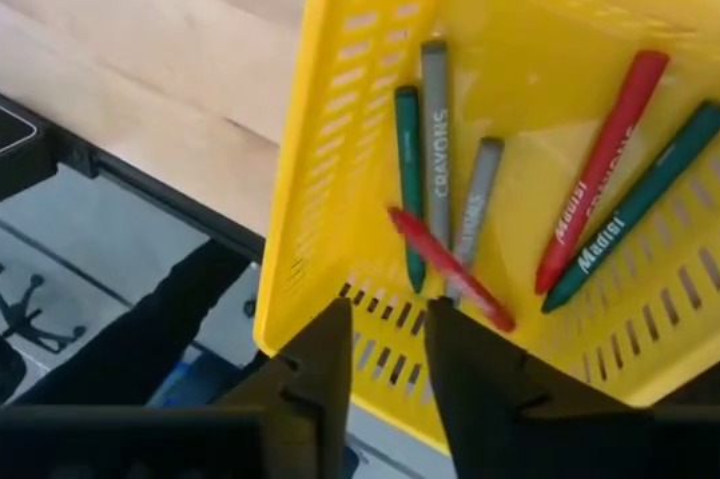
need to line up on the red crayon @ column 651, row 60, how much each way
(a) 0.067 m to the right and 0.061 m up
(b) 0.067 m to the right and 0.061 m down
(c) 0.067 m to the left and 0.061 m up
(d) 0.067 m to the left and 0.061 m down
(a) 0.067 m to the right and 0.061 m up

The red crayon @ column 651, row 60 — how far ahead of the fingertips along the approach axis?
0.025 m

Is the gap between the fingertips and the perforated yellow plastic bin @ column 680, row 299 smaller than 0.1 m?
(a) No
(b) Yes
(b) Yes

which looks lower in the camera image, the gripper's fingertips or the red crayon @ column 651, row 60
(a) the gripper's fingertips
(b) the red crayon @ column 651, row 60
(a) the gripper's fingertips

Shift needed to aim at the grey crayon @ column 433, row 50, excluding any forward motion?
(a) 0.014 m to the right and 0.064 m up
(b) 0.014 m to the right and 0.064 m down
(a) 0.014 m to the right and 0.064 m up

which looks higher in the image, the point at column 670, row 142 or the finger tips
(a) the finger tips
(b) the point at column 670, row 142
(b) the point at column 670, row 142

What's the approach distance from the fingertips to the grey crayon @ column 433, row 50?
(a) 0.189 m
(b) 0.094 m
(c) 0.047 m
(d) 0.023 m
(c) 0.047 m

